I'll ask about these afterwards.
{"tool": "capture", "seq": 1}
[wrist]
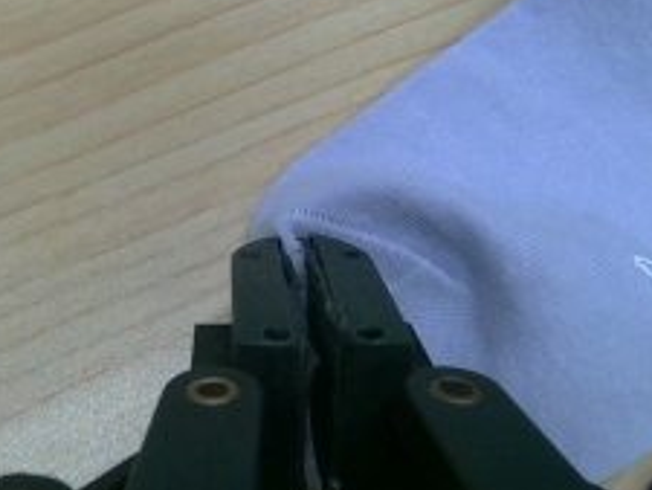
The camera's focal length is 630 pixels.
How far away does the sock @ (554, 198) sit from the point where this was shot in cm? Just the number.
11.3
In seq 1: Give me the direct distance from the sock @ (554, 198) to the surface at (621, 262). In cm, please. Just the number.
1.5
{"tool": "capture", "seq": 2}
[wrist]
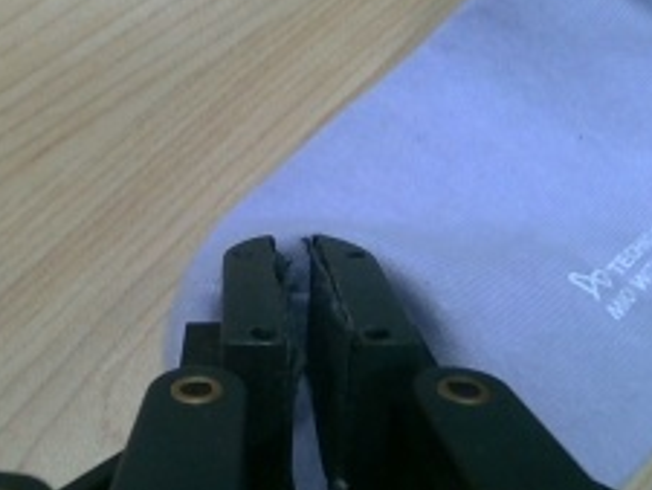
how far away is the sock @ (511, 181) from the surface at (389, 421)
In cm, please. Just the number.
6.0
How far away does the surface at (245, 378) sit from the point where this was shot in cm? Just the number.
7.4
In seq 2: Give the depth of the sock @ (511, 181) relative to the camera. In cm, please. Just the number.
12.1
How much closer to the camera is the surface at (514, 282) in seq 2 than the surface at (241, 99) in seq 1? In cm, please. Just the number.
2.8
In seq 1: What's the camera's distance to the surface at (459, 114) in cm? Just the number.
12.2
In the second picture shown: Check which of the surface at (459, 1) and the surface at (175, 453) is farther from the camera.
surface at (459, 1)
